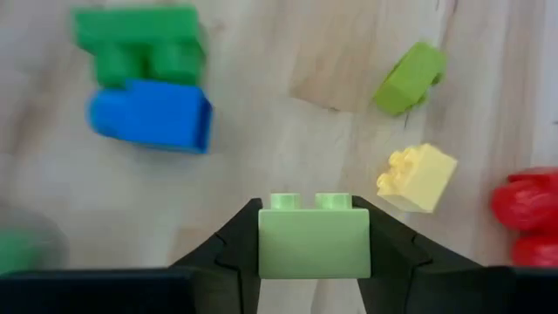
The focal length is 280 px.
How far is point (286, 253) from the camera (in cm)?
7.9
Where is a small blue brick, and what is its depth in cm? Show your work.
Location: (155, 114)
Edge pixels: (146, 144), (154, 82)
Apparent size = √((154 - 146)² + (144 - 82)²) = 63 px
True size ≈ 3.2 cm
Depth = focal length · true size / apparent size = 280 · 3.2 / 63 = 14.2 cm
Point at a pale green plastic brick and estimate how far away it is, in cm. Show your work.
Location: (315, 240)
Edge pixels: (259, 236), (369, 236)
Apparent size = 369 - 259 = 110 px
True size ≈ 3.1 cm
Depth = focal length · true size / apparent size = 280 · 3.1 / 110 = 7.9 cm
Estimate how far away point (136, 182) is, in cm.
16.6
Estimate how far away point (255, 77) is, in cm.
17.9
